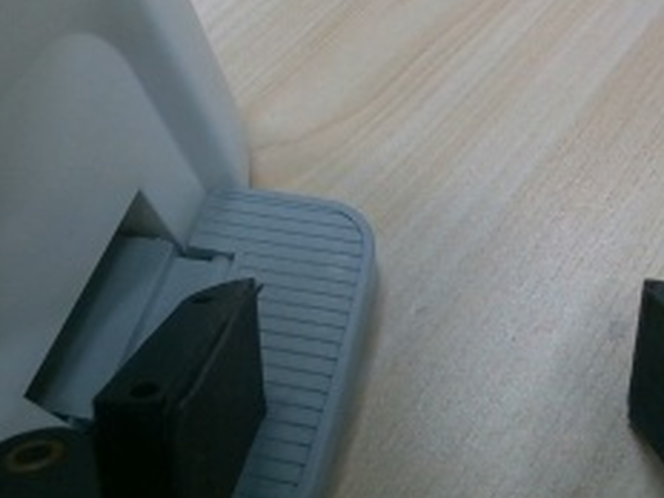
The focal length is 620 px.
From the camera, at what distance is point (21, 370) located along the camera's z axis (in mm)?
87

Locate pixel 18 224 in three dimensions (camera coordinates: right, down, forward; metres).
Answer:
(-0.047, -0.003, 0.098)

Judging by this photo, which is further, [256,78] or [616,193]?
[256,78]

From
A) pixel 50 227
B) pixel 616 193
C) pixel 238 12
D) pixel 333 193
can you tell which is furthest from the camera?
pixel 238 12

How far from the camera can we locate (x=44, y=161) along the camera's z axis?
101 mm

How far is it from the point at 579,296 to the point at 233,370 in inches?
2.80

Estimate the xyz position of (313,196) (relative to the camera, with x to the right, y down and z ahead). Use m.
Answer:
(-0.004, -0.012, 0.150)

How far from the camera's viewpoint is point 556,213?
0.427 ft

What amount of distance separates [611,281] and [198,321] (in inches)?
3.15

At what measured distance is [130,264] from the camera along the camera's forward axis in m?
0.114

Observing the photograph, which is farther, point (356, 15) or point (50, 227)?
point (356, 15)

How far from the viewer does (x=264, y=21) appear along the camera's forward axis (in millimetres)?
200

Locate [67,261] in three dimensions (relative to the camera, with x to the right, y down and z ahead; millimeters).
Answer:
(-44, 2, 109)

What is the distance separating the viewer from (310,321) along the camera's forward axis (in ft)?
0.399

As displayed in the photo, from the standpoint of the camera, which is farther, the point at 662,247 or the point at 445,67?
the point at 445,67

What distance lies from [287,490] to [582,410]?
0.174ft

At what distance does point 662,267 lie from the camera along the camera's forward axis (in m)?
0.116

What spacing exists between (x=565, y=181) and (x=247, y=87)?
0.094m

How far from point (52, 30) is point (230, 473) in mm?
70

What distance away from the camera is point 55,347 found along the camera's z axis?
0.103 meters

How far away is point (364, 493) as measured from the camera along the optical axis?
4.21 inches

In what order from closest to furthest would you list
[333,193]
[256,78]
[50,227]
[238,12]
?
[50,227], [333,193], [256,78], [238,12]
